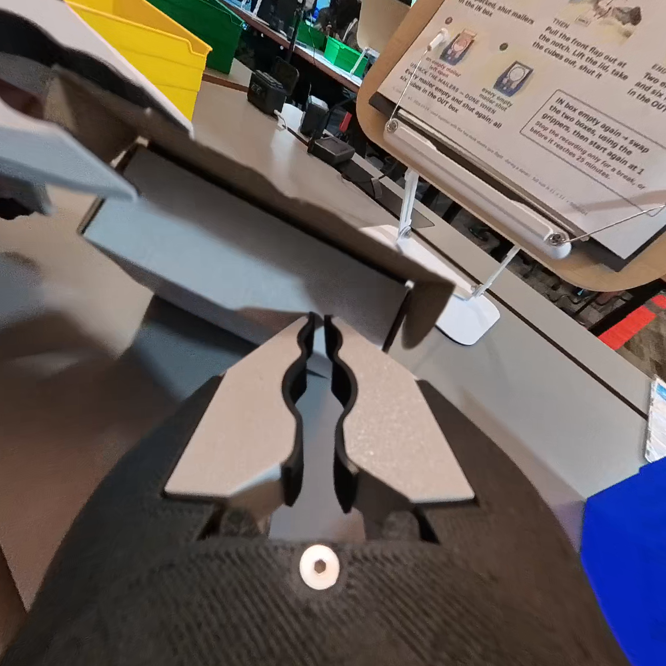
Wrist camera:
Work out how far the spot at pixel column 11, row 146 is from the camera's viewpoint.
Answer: 108 millimetres
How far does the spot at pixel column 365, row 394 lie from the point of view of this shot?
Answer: 89 millimetres
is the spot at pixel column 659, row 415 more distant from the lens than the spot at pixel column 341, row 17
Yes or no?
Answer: No
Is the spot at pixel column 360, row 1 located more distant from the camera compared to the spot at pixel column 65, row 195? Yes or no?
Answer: Yes
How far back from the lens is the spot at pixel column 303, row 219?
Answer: 151 millimetres
